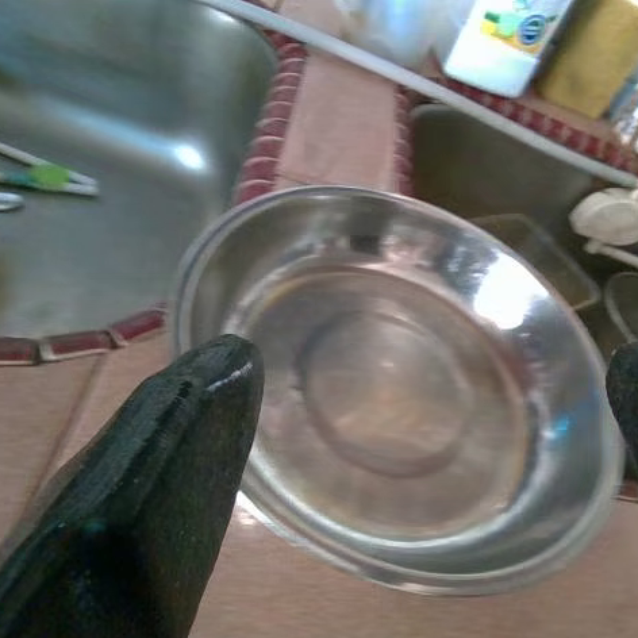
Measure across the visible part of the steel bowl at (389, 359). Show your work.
Physical span ≈ 15.0 cm
Edge pixels: (306, 188), (501, 589)
Apparent span = √((501 - 306)² + (589 - 188)²) = 446 px
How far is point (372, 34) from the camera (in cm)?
37.3
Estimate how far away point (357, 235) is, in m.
0.232
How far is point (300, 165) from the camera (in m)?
0.281
